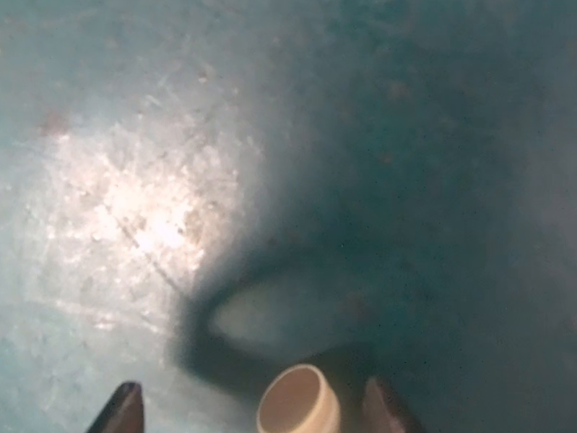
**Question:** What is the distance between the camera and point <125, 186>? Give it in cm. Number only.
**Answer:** 10.0

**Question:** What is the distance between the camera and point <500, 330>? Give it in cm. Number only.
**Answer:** 10.1

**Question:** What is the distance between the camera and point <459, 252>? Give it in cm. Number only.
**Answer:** 9.7

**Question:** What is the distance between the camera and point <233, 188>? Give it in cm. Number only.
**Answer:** 9.8

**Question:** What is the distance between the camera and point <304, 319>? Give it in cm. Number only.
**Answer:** 10.6

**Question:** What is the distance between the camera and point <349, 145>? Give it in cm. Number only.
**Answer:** 9.2

